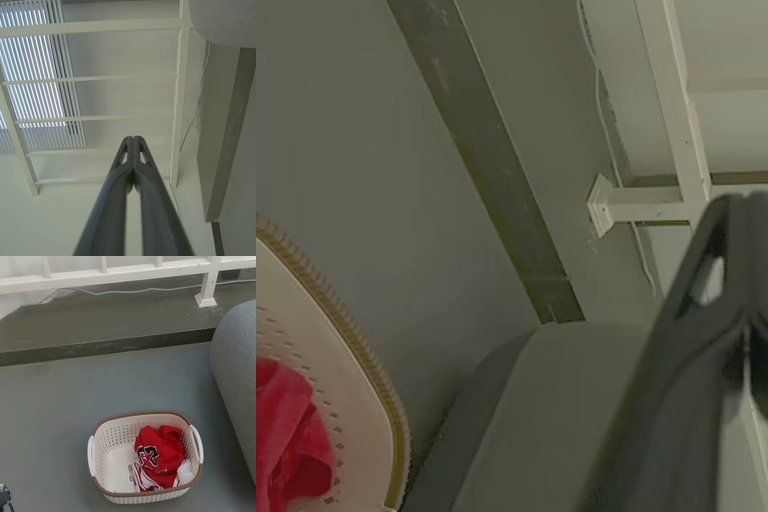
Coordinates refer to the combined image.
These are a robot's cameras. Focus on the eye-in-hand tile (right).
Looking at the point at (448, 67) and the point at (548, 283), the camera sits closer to the point at (448, 67).
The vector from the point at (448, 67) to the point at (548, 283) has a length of 35.4 centimetres.
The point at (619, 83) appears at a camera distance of 112.5 centimetres.
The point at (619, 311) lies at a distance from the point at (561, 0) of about 51.7 centimetres.
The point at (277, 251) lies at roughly 47.5 centimetres from the camera.
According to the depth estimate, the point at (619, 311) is 119.4 centimetres from the camera.
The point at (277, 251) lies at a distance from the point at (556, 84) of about 57.4 centimetres.
